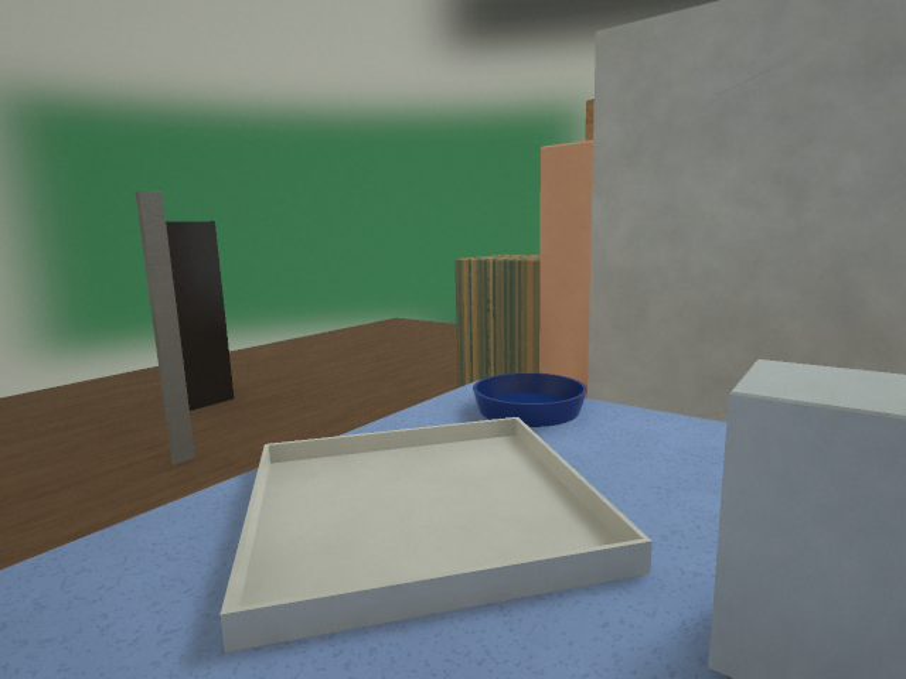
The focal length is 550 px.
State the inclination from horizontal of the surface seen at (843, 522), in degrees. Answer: around 90 deg
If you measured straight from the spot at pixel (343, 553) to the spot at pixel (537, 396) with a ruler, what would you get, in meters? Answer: around 0.26 meters
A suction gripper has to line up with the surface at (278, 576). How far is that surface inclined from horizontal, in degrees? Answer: around 0 deg
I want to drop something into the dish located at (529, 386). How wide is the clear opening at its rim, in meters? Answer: around 0.08 meters
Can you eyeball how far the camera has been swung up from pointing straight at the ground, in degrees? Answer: around 79 deg
